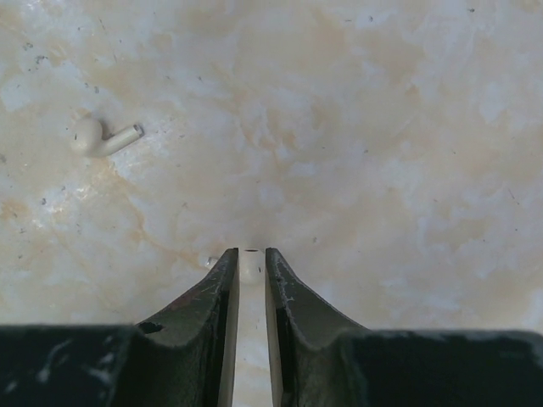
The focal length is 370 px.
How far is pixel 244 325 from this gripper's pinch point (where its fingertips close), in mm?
70

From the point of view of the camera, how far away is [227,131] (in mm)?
184

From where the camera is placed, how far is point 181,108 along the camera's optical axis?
0.589 feet

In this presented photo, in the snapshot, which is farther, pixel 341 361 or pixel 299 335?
pixel 299 335

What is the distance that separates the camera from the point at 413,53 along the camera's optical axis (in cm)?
19.2

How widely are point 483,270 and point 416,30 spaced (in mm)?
141

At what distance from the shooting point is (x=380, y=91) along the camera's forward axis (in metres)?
0.192

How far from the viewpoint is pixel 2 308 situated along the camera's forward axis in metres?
0.181

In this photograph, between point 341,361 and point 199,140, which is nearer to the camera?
point 341,361

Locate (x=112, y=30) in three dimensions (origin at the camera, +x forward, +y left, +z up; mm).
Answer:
(170, 75, 81)

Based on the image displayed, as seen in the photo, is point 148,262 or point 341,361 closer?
point 341,361

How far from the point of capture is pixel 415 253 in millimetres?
209

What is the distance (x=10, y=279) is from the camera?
0.590 ft

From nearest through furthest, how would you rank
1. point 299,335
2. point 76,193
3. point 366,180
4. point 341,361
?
point 341,361 → point 299,335 → point 76,193 → point 366,180

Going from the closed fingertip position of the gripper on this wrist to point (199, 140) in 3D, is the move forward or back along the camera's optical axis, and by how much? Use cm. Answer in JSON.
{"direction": "forward", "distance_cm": 3.4}

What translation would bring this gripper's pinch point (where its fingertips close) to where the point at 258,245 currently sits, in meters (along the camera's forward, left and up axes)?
(0.047, -0.001, -0.001)

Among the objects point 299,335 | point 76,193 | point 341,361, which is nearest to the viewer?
point 341,361

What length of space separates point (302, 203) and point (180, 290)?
3.13 inches

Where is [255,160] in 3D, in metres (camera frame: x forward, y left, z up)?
(0.188, 0.008, 0.022)

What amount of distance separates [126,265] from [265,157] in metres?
0.091

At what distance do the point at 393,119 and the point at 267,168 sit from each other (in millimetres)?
71

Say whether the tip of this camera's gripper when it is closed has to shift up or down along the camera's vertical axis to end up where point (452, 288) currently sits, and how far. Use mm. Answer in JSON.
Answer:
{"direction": "down", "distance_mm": 28}

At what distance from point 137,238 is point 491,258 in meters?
0.200

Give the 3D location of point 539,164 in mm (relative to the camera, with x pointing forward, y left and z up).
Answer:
(212, -153, 22)

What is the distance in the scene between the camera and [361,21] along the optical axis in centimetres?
18.5

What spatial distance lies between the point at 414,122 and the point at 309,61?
0.213ft

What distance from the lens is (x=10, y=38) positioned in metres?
0.164
